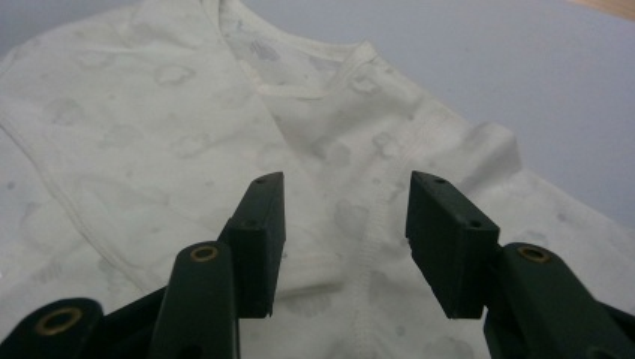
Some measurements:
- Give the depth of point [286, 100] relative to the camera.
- 6.7 inches
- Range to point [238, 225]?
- 2.9 inches
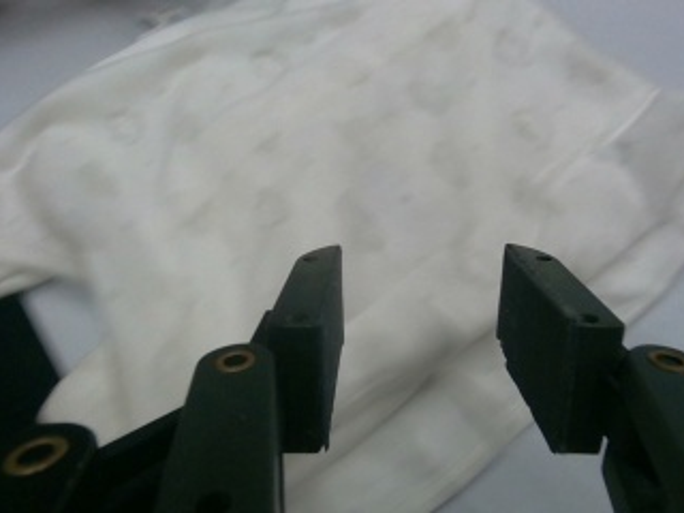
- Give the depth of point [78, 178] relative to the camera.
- 8.7 inches
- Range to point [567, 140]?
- 7.0 inches
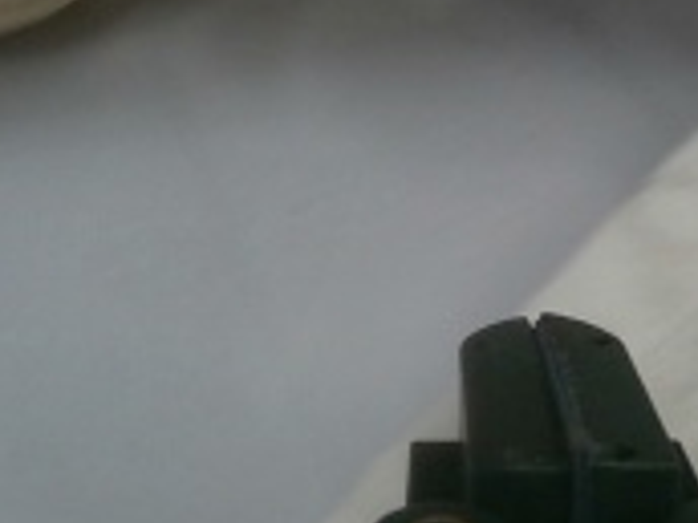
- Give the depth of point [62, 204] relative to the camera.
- 7.8 inches
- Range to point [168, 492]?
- 6.0 inches
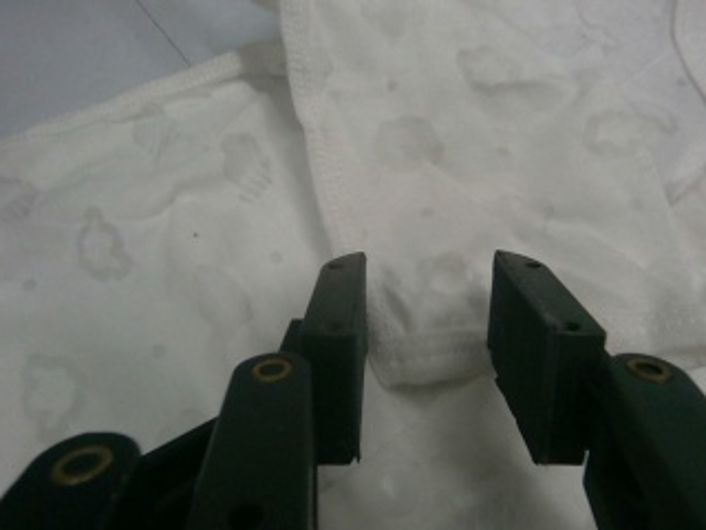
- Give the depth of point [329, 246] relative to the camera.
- 4.9 inches
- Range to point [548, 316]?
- 2.8 inches
